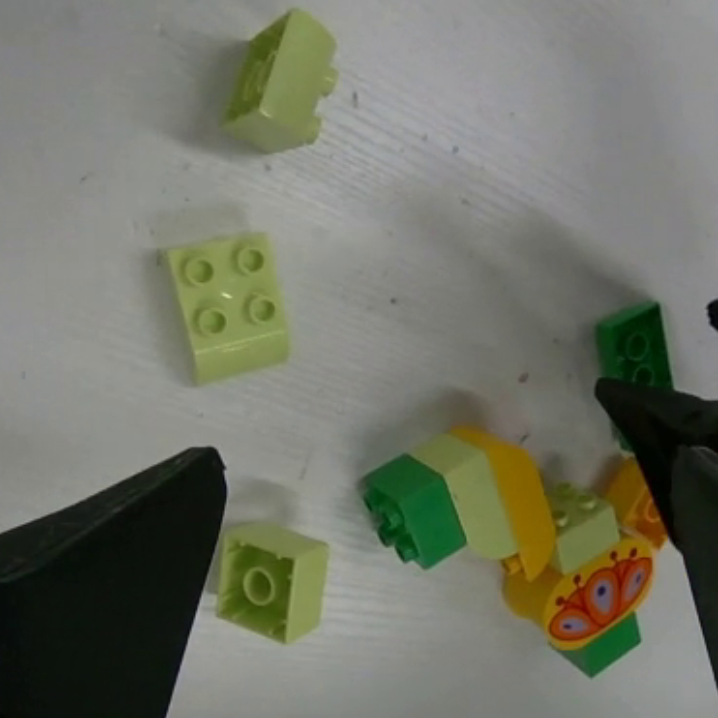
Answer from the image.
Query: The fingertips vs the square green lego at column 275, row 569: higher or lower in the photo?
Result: higher
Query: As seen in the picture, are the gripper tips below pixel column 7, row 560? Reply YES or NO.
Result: NO
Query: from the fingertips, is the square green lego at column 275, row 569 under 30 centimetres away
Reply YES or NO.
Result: YES
